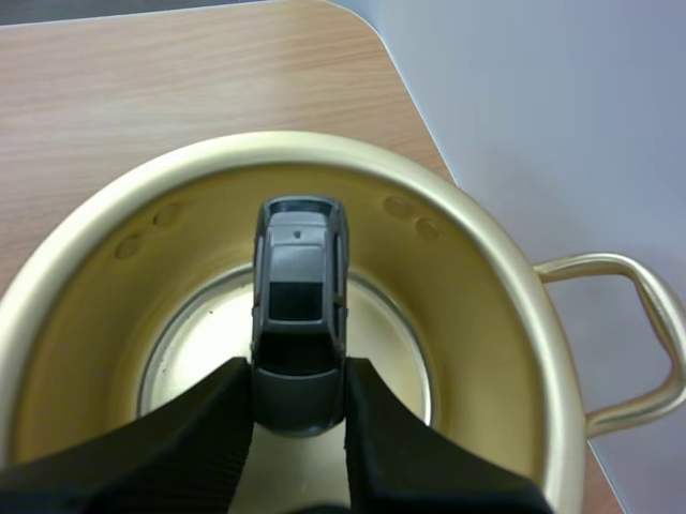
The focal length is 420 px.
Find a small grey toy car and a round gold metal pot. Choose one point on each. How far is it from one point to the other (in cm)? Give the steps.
Small grey toy car: pixel (299, 284), depth: about 10.6 cm
Round gold metal pot: pixel (489, 320), depth: about 14.4 cm
Offset in the image plane: about 6.4 cm
Depth offset = 14.4 - 10.6 = 3.8 cm
Total distance = sqrt(offset in the image plane^2 + depth offset^2) = sqrt(6.4^2 + 3.8^2) = 7.4 cm
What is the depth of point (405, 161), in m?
0.14
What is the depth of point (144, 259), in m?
0.14
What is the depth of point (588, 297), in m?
0.17
